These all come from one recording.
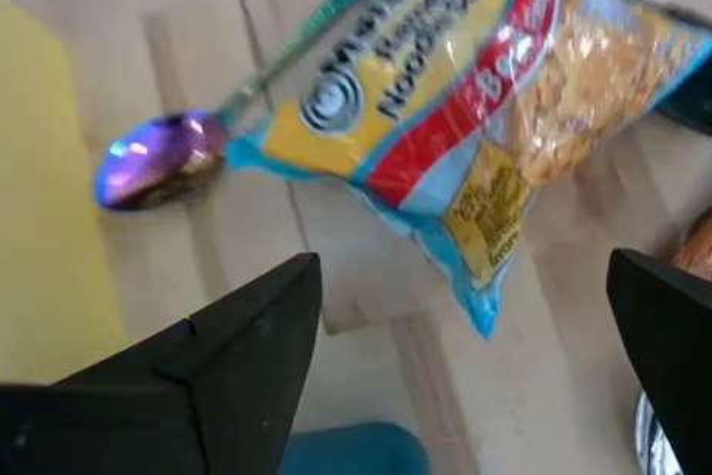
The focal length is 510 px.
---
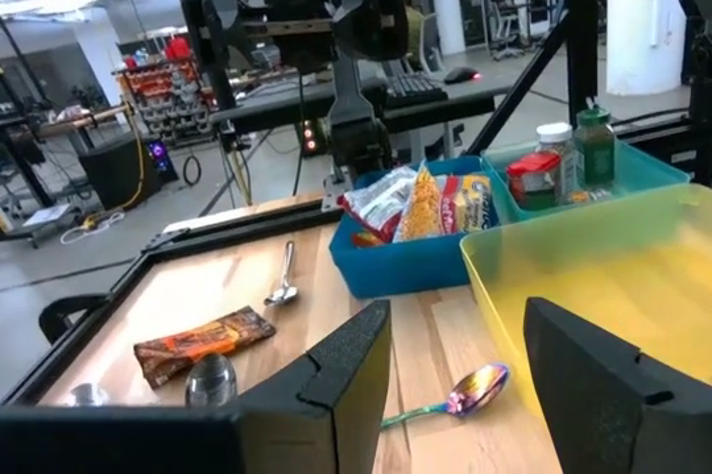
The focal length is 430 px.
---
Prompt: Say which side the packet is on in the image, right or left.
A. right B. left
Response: B

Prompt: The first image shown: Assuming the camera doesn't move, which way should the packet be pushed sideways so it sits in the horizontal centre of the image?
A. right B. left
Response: B

